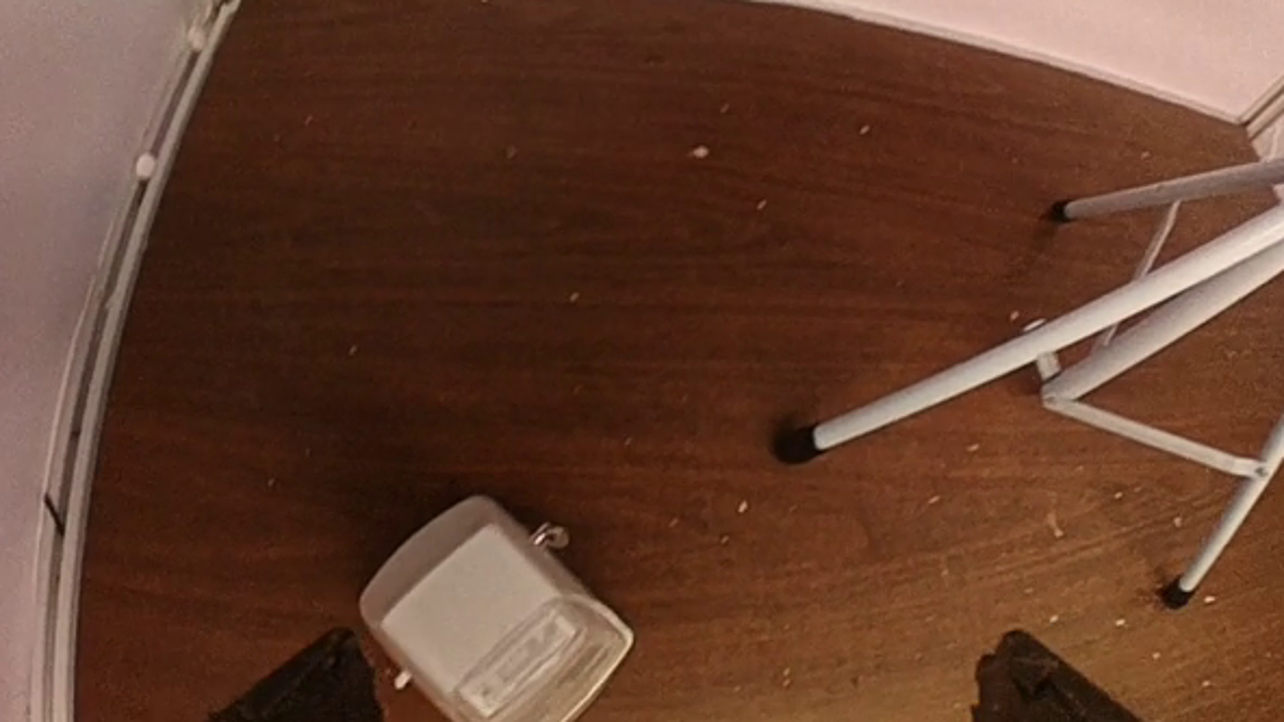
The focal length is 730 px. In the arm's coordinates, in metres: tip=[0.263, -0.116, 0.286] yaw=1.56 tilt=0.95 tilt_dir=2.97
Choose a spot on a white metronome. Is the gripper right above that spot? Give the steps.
White metronome: pixel (480, 614)
Spot straight below the gripper: (555, 678)
Offset right in the image ≈ -0.031 m
Offset up in the image ≈ 0.015 m
Image right, in the arm's axes = (cos(yaw), sin(yaw)) = (cos(1.56), sin(1.56)) = (0.011, 1.000)
Image up, in the arm's axes = (-sin(yaw), cos(yaw)) = (-1.000, 0.011)
Move = offset right × image right + offset up × image up = -0.031 × (0.011, 1.000) + 0.015 × (-1.000, 0.011) = (-0.015, -0.031) m
Target = tip + move = (0.263, -0.116) + (-0.015, -0.031) = (0.248, -0.147) m
Length of the move = √((-0.015)² + (-0.031)²) = 0.034 m
Lined up (within 0.02 m)? 0.034 ≥ 0.02, so no
